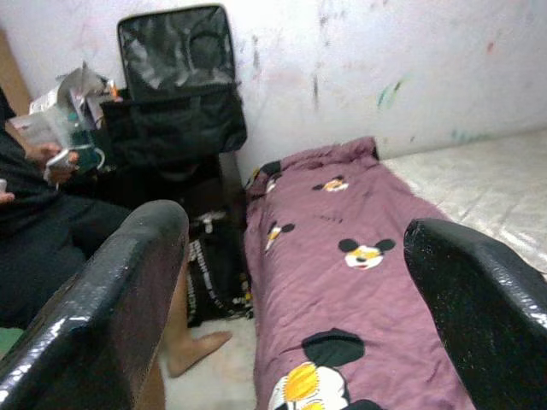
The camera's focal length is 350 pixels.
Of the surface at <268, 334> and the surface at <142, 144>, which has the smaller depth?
The surface at <268, 334>
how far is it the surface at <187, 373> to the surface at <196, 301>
About 248 mm
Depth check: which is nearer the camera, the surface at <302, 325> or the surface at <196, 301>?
The surface at <302, 325>
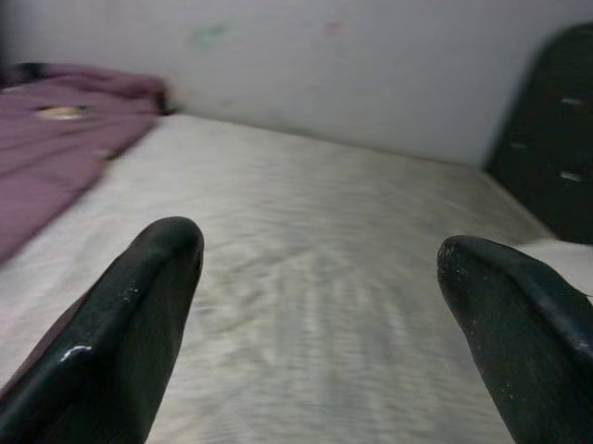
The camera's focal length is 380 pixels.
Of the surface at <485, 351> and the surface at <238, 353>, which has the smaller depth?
The surface at <485, 351>
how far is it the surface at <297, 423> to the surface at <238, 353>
About 128 mm
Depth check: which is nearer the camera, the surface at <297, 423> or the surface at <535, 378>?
The surface at <535, 378>
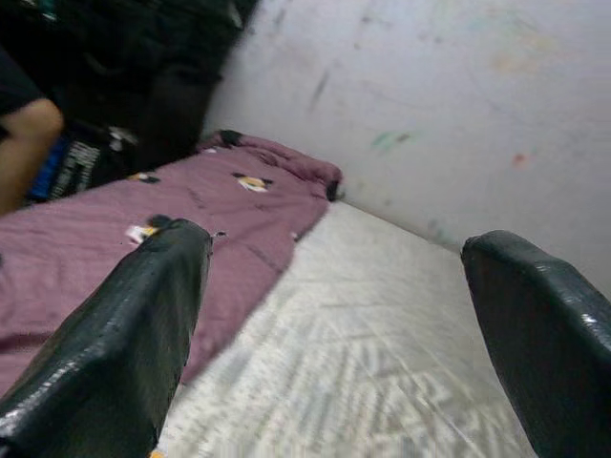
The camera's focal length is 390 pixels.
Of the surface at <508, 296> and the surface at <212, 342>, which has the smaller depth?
The surface at <508, 296>
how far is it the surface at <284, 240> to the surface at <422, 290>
About 405 mm
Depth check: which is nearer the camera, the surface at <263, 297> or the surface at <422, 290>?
The surface at <263, 297>
